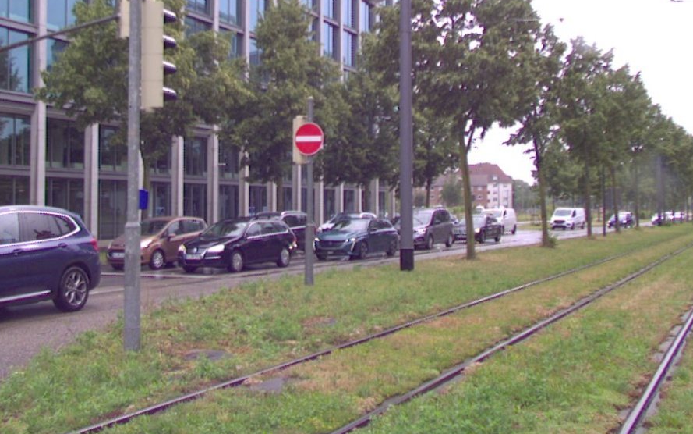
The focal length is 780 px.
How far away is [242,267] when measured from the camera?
21.0 m

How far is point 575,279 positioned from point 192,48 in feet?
56.4

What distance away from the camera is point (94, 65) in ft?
86.1

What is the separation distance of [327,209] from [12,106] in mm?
36887

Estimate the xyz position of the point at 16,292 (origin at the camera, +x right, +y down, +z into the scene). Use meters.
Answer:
(-4.77, 1.07, 10.88)

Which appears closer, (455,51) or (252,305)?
(252,305)

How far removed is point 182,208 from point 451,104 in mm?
29086

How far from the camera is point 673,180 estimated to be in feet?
249

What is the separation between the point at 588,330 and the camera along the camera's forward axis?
10592mm

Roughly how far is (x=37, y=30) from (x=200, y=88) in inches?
497

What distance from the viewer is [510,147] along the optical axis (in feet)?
106

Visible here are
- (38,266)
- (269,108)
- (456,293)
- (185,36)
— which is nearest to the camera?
(38,266)

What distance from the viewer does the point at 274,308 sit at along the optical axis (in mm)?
12111

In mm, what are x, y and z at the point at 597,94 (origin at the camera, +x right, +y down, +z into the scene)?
(12426, -6010, 40220)

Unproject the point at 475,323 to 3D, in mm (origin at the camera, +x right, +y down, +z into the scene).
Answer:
(1796, 1455, 11329)

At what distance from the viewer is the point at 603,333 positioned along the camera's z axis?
33.6 feet

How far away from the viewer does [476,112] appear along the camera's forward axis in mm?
25227

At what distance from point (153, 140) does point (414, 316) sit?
1879cm

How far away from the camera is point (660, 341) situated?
9.80 m

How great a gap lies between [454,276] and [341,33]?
50.6 m

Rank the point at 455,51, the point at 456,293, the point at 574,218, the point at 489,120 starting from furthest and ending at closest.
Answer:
the point at 574,218, the point at 489,120, the point at 455,51, the point at 456,293

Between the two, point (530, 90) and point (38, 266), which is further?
point (530, 90)

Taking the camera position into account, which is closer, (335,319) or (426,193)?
(335,319)
